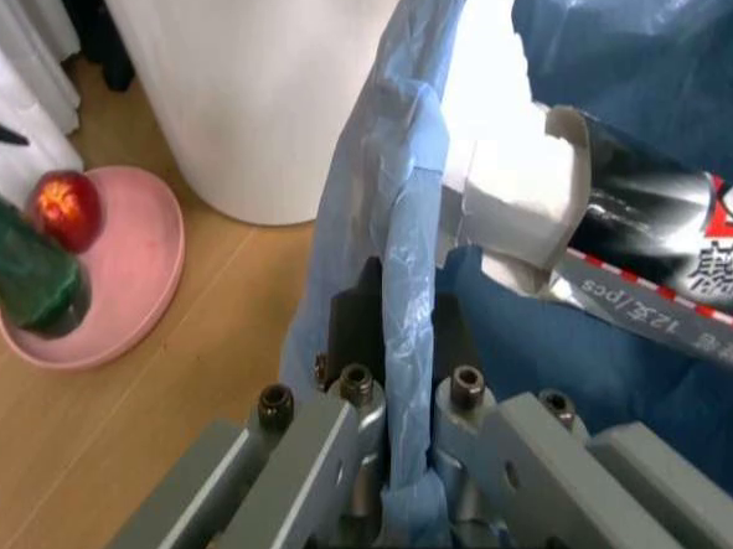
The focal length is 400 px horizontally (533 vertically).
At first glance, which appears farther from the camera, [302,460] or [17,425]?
[17,425]

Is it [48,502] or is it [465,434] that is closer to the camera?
[465,434]

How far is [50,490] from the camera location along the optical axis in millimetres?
406

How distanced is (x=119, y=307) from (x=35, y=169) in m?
0.154

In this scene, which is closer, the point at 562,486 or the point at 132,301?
the point at 562,486

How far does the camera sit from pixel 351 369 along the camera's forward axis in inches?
3.72

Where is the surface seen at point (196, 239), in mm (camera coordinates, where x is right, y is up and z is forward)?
(-240, 37, 554)

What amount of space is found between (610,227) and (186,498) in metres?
0.105

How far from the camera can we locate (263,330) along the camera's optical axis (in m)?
0.507

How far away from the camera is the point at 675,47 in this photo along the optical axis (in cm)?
16.0

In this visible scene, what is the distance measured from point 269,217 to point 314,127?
145 mm

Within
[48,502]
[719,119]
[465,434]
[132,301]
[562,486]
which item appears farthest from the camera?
[132,301]

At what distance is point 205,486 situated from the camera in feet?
0.231

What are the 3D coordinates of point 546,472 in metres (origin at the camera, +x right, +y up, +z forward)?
(0.030, -0.025, 0.067)

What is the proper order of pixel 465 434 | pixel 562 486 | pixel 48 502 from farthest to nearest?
pixel 48 502
pixel 465 434
pixel 562 486

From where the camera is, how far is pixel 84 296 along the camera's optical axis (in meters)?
0.464

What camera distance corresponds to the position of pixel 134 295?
505mm

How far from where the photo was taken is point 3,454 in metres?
0.418

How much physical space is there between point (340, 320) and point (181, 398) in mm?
421

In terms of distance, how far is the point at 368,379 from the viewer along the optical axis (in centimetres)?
9.2

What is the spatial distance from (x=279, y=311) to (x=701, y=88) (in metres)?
0.448

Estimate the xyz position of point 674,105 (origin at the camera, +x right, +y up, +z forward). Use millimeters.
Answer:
(126, 52, 166)

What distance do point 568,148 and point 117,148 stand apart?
24.99 inches
